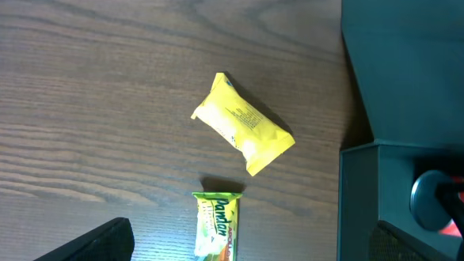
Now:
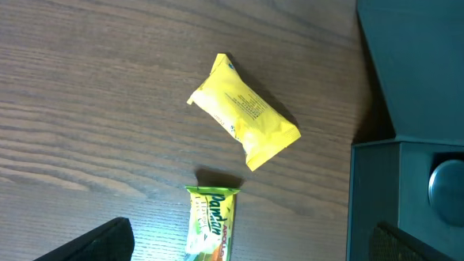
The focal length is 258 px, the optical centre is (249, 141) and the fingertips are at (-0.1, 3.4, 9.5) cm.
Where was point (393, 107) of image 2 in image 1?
[372, 113]
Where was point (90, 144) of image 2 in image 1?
[105, 159]
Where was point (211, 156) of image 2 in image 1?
[214, 165]
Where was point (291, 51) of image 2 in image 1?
[282, 67]
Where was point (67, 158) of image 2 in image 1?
[85, 173]
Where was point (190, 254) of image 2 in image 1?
[199, 256]
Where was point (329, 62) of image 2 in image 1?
[317, 75]
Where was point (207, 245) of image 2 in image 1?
[214, 246]
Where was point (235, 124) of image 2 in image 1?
[235, 135]
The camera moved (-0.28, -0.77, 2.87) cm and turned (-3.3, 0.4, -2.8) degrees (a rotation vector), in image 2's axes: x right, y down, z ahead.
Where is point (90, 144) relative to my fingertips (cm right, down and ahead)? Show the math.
Match in image 1: (105, 159)
Lens distortion: small
With the camera's turn undone = (105, 159) rotated by (3.3, -0.4, 2.8) degrees = (103, 137)
Shift in x = 103 - 90 = 13 px
Pixels from centre = 103 - 249 = -146 px
Depth = (focal length * move right - pixels from centre * move ahead) / shift = (258 * (-0.28) - (-146) * 2.87) / 13 = (-72.24 - (-419.02)) / 13 = 346.78 / 13 = 26.7 cm
Right of the camera ≈ -16.6 cm
Down from the camera ≈ 0.2 cm
Offset = (right, down, depth) - fingertips = (-16.6, 0.2, 26.7) - (-0.1, 3.4, 9.5) = (-16.5, -3.2, 17.2) cm
Would closing now pinch that exact spot? no
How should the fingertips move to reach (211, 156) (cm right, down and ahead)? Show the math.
Match in image 1: (214, 165)
Lens distortion: small
With the camera's turn undone = (214, 165) rotated by (3.3, -0.4, 2.8) degrees = (212, 148)
Shift in y = 148 - 156 = -8 px, too small to triangulate
Depth by eye ≈ 28.1 cm
Right of the camera = (x - centre x) * depth / focal length = (211 - 249) * 28.1 / 258 = -4.1 cm
Down from the camera = (y - centre y) * depth / focal length = (156 - 141) * 28.1 / 258 = 1.6 cm
Offset = (right, down, depth) - fingertips = (-4.1, 1.6, 28.1) - (-0.1, 3.4, 9.5) = (-4.0, -1.8, 18.6) cm
Would closing now pinch that exact spot? no
